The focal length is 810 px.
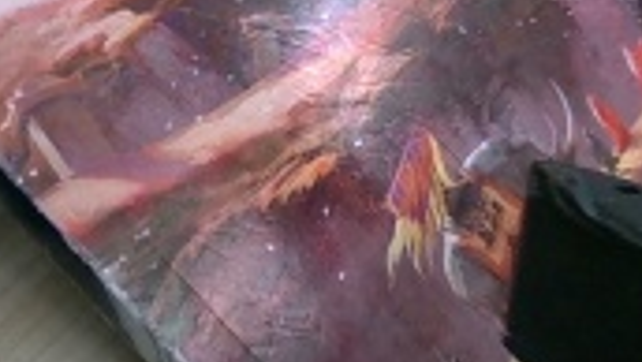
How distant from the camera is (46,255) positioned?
105mm

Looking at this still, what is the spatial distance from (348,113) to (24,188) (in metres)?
0.04

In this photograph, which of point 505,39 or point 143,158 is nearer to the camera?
point 143,158

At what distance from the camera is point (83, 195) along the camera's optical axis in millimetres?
91

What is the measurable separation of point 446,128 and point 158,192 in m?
0.04

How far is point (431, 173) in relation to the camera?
110mm

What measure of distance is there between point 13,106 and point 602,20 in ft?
0.30

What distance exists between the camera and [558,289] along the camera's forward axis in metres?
0.09

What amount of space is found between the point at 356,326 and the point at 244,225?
0.02 meters

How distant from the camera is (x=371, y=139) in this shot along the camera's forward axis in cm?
10.7

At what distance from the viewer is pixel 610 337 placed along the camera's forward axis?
85 millimetres

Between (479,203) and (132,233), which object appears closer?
(132,233)

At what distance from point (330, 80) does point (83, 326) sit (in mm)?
46

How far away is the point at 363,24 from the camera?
11.2cm

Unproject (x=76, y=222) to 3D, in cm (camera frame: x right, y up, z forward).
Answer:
(-2.9, -0.5, 9.2)

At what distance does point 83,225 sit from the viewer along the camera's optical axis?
0.308 feet

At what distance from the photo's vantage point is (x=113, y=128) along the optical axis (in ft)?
0.30

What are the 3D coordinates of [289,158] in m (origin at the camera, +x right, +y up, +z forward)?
(-0.004, 0.003, 0.101)

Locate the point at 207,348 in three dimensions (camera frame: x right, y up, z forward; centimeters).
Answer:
(-1.4, -2.0, 9.6)
